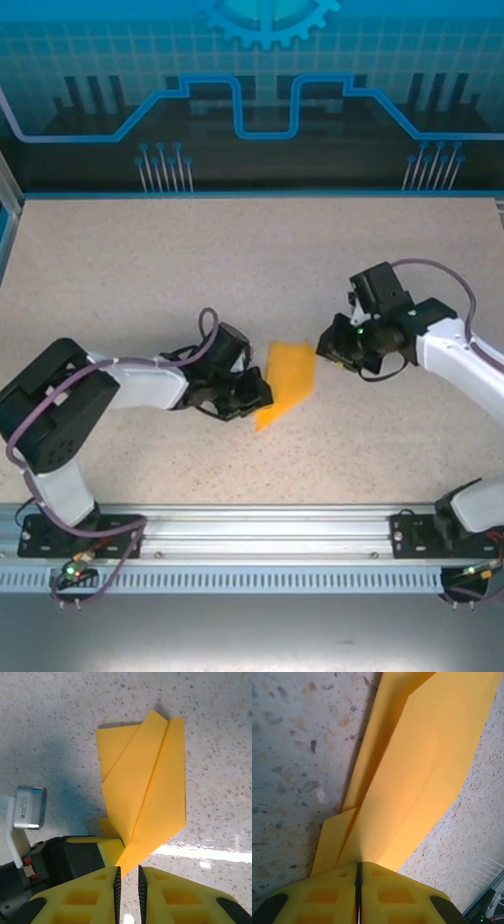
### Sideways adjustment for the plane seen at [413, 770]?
right by 2.4 cm

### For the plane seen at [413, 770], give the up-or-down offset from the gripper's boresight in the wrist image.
up by 4.2 cm

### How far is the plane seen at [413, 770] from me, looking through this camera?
9.1 cm

